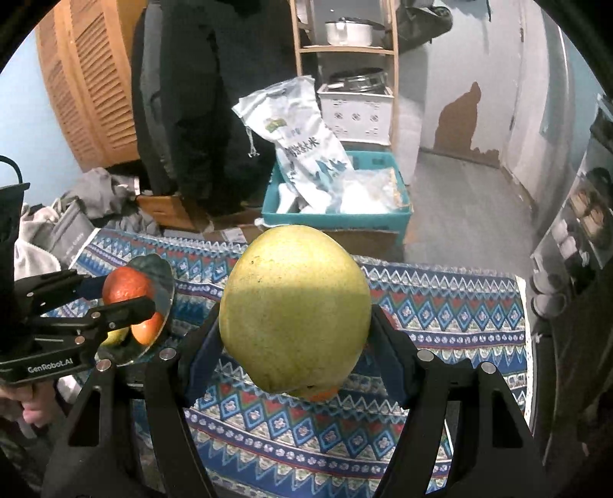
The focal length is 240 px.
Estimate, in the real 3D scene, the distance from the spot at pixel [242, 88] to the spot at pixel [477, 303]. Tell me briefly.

Best guess: 694mm.

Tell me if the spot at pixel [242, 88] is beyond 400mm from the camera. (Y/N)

Y

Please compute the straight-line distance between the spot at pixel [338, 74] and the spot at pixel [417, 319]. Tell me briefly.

Straight line: 797mm.

